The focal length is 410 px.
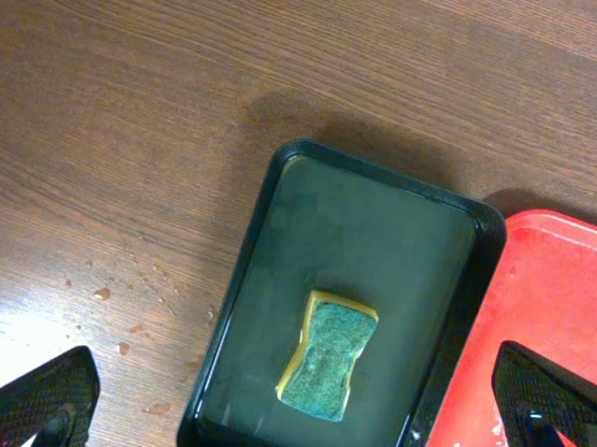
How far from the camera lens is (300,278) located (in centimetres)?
34.4

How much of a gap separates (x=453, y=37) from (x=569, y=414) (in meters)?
0.342

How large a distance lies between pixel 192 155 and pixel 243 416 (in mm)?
231

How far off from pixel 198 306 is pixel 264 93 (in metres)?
0.192

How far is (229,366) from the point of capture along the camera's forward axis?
1.140 ft

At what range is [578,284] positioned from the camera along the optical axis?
344 mm

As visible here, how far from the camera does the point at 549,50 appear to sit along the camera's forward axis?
1.118ft

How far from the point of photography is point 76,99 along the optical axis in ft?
1.132

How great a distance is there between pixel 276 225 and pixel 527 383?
0.886ft

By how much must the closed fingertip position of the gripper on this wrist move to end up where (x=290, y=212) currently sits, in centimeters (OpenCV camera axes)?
(-0.6, -4.3, 24.6)

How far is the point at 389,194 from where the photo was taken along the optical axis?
0.340 meters

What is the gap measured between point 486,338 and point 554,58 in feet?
0.809

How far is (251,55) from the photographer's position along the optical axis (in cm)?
34.3

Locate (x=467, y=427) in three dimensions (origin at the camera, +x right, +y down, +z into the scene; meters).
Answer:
(0.147, 0.179, 0.349)

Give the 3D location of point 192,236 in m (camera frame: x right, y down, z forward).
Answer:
(-0.092, 0.011, 0.349)

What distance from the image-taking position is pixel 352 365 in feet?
1.066

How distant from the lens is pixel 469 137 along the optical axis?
0.344 meters

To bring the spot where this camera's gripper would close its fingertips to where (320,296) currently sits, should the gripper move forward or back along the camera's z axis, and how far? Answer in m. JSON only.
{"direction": "forward", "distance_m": 0.235}

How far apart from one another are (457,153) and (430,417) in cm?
22.0

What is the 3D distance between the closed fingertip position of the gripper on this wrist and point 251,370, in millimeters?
272

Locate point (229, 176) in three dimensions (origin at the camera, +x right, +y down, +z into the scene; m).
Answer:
(-0.059, -0.040, 0.347)

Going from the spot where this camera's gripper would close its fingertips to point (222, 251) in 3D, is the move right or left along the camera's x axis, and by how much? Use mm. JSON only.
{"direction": "left", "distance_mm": 65}
